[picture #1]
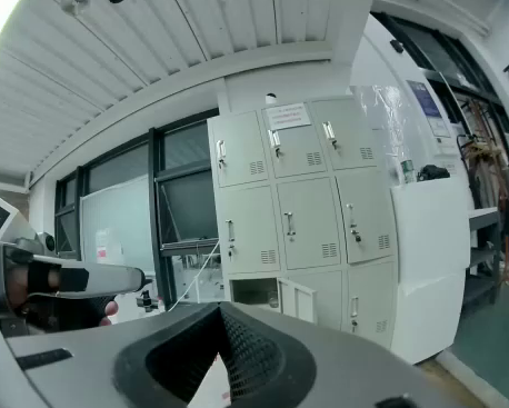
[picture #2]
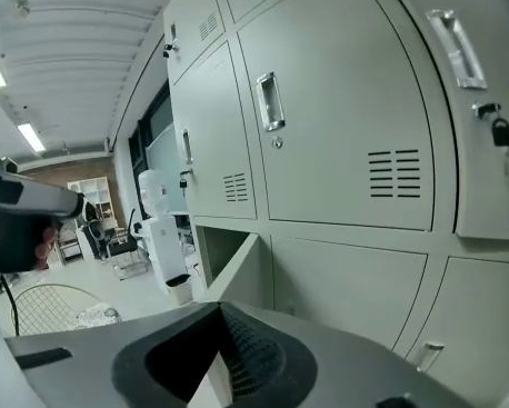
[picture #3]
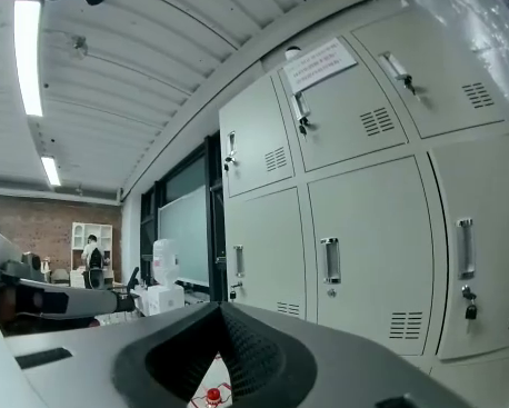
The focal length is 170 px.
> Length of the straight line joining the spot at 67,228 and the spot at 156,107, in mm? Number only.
3851
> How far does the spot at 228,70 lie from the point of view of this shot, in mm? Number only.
1423
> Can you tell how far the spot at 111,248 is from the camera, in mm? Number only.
3214
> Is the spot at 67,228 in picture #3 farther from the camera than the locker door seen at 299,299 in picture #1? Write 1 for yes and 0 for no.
1
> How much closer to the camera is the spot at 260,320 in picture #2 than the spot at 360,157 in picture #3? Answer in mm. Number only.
301
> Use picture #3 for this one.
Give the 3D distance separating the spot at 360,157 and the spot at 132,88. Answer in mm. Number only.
2205
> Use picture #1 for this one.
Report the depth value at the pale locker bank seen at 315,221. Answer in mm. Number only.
801
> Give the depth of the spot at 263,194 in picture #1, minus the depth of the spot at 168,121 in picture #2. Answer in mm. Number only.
-1270
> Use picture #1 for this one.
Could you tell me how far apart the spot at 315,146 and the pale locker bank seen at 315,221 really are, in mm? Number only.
389
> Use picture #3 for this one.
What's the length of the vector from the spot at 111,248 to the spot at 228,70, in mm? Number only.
4540
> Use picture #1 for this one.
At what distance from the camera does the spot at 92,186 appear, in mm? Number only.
1986
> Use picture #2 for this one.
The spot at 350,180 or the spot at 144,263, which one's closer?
spot at 350,180
